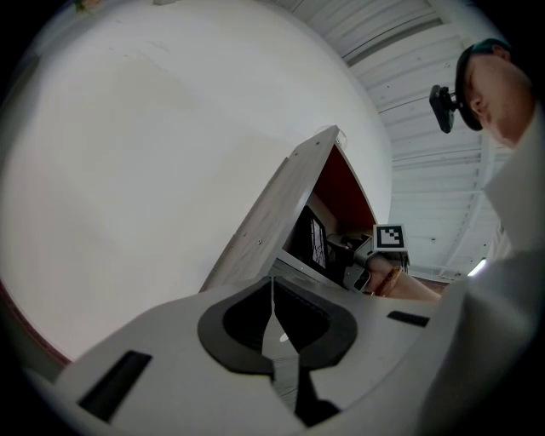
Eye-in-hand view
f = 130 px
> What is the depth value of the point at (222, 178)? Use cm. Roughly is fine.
24 centimetres
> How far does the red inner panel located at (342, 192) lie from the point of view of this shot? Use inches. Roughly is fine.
12 inches
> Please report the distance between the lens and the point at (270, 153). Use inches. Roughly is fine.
11 inches
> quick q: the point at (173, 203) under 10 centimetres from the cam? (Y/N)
N
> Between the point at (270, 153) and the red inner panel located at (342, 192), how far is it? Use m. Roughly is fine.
0.20 metres
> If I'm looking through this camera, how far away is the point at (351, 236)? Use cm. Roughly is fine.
39 centimetres
